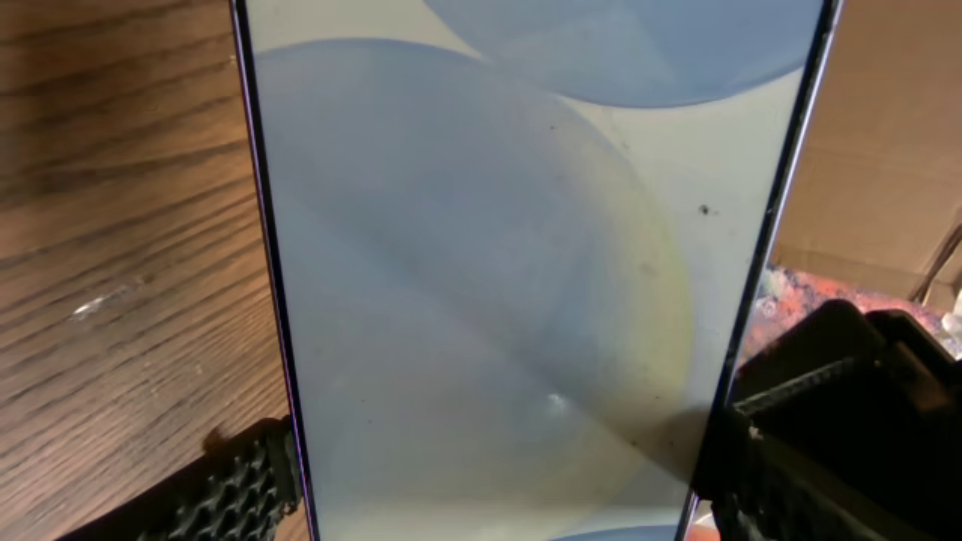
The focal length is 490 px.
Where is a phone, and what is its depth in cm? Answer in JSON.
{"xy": [526, 152], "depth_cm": 6.5}
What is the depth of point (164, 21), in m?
0.110
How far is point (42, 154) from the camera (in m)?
0.098
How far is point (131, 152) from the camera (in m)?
0.112
